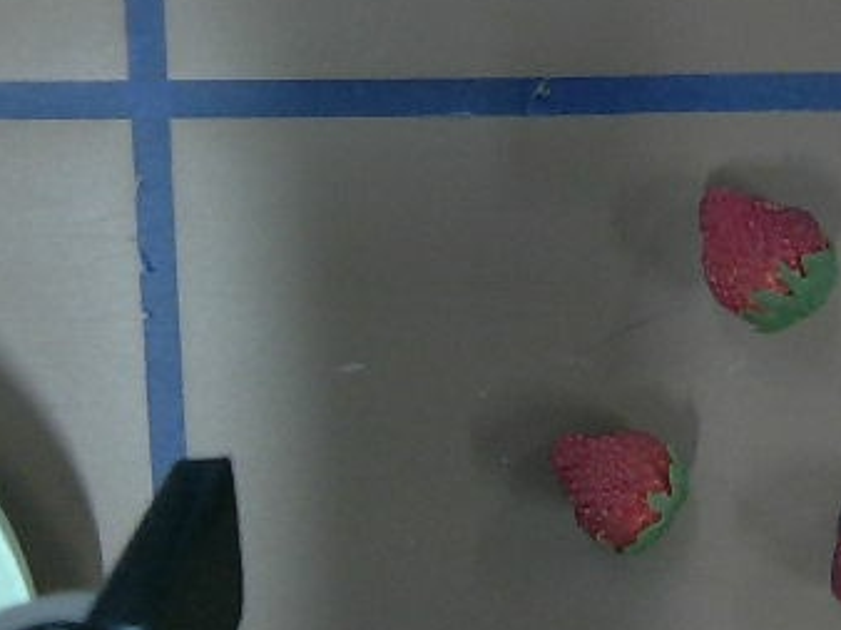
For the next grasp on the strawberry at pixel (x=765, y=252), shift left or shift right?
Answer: right
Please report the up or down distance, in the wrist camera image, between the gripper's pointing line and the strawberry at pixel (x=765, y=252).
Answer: 0.5cm up
